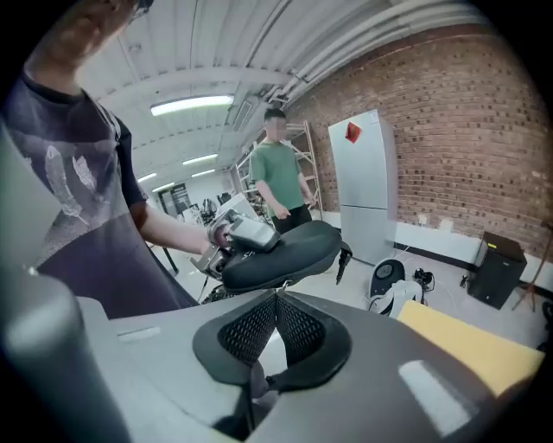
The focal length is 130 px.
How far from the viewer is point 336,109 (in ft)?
4.692

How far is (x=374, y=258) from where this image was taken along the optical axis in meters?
1.217

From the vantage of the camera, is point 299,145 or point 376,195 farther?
point 299,145

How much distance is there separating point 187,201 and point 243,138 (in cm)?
323.9

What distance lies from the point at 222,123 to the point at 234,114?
18.24 inches

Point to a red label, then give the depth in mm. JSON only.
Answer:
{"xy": [353, 132], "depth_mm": 937}

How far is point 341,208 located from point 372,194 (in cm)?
40.8

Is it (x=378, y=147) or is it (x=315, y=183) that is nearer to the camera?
(x=378, y=147)

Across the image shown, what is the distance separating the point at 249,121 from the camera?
8.778 ft

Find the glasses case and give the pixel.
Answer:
(281,247)

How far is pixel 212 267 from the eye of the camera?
18.9 centimetres

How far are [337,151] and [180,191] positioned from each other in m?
5.499

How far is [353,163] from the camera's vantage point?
107.3cm

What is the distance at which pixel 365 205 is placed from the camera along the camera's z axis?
1137mm

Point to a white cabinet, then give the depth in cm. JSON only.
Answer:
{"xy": [363, 186], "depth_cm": 108.4}

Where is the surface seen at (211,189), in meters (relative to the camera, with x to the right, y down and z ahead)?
(-2.565, -1.366, 4.757)

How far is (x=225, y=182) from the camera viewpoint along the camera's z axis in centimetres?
493.3

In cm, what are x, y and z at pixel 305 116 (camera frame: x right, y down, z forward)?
(51.9, -194.7, 193.7)

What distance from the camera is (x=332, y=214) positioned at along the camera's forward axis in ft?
7.551

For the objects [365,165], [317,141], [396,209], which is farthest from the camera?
[317,141]
